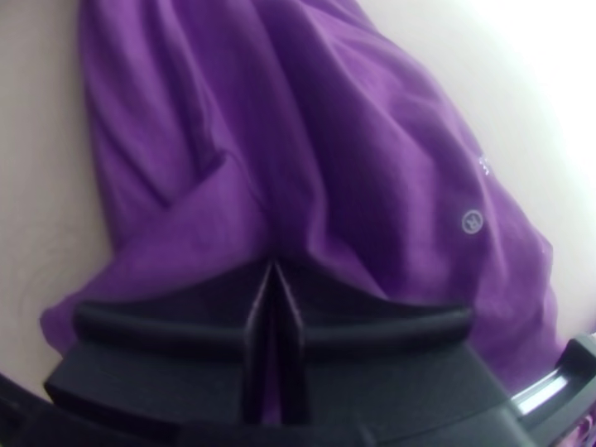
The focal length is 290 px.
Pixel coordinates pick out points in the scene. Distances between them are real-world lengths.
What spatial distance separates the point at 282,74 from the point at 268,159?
0.121 ft

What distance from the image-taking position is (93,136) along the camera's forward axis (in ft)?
0.356

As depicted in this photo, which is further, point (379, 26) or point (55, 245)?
point (379, 26)

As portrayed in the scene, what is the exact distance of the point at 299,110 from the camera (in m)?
0.109

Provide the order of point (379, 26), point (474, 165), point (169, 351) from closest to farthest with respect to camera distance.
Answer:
point (169, 351), point (474, 165), point (379, 26)

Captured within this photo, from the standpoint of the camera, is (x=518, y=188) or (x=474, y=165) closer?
(x=474, y=165)

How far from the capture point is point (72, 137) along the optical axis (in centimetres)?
11.1

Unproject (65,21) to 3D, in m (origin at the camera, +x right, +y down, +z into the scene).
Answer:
(-0.165, -0.140, 0.110)

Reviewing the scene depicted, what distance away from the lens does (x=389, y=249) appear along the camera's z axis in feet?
0.343

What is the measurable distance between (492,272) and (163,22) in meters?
0.201

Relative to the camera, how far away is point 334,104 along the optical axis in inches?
4.01

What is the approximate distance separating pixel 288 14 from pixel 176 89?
63 millimetres

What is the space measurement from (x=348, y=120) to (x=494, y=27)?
246 millimetres

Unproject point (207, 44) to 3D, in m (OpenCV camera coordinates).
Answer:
(-0.043, -0.087, 0.113)

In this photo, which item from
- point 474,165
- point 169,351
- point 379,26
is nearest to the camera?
point 169,351

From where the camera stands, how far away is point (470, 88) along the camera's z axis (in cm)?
15.9

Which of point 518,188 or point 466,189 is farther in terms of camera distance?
point 518,188

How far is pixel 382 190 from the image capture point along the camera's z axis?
10.2 centimetres

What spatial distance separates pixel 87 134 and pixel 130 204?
5.0cm

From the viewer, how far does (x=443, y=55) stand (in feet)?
0.516

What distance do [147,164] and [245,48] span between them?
0.069m

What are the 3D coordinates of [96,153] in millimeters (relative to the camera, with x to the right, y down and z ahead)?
(-97, -31, 108)

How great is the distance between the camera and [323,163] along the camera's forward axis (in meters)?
0.110
